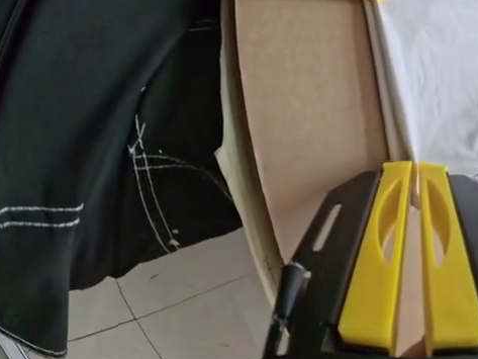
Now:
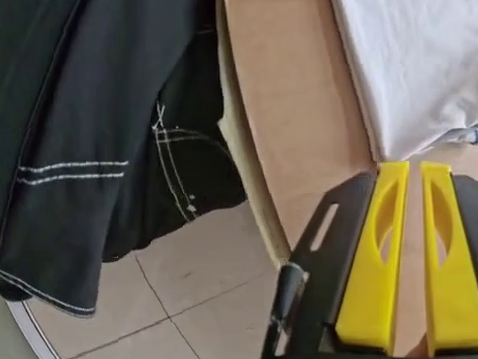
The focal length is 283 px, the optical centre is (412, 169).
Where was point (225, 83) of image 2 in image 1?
[227, 98]
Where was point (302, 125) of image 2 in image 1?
[320, 161]
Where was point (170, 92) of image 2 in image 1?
[153, 106]
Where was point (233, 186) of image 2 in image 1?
[226, 221]
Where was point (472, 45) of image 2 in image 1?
out of view
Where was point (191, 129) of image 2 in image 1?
[178, 157]
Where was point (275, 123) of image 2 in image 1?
[288, 157]
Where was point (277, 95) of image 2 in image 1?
[292, 121]
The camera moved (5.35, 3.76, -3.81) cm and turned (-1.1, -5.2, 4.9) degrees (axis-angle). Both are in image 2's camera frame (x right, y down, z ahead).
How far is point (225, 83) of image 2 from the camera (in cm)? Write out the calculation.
In image 1: (227, 98)
Lens distortion: too large to triangulate
Depth ≈ 21.8 cm
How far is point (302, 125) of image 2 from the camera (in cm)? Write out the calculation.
In image 1: (320, 161)
Lens distortion: too large to triangulate
Depth ≈ 26.5 cm
